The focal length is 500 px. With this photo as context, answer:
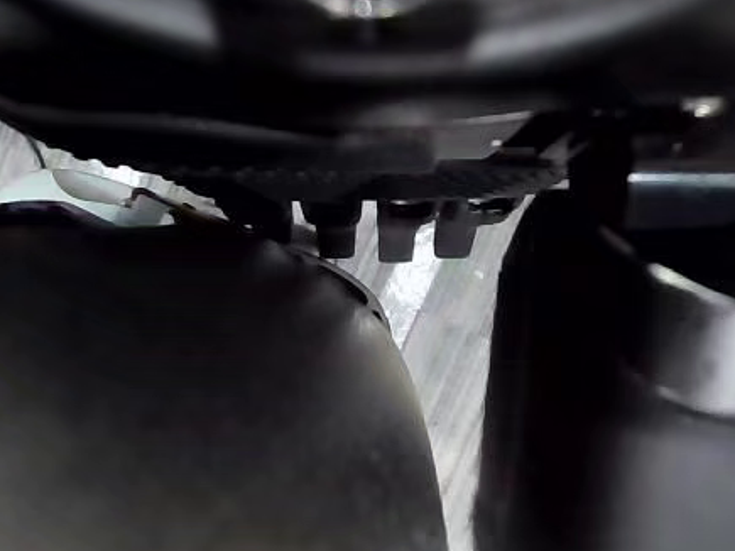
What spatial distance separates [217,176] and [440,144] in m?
0.038

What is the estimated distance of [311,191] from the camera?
91 millimetres

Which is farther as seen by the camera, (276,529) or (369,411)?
(369,411)

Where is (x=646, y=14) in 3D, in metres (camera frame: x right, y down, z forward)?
(0.023, -0.022, 0.042)

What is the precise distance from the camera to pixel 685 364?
0.137 ft

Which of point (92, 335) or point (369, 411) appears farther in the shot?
point (369, 411)

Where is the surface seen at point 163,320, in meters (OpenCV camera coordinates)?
(-0.026, 0.006, 0.064)

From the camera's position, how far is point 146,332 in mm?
61

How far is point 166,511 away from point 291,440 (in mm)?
19

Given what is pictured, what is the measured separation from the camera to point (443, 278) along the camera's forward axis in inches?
28.34

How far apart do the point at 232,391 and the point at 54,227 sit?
0.107 ft

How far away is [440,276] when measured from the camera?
71.9 cm

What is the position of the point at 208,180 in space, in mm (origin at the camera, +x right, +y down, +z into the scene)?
(-26, -16, 84)

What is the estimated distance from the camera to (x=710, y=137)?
0.160 feet

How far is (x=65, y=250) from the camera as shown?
62 millimetres

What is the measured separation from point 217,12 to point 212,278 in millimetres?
40

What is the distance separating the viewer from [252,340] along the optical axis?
0.071 m

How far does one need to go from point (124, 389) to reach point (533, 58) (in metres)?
0.052

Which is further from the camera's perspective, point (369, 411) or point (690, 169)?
point (369, 411)

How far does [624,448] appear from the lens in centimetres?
4.5

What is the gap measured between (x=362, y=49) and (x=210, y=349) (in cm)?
4.0
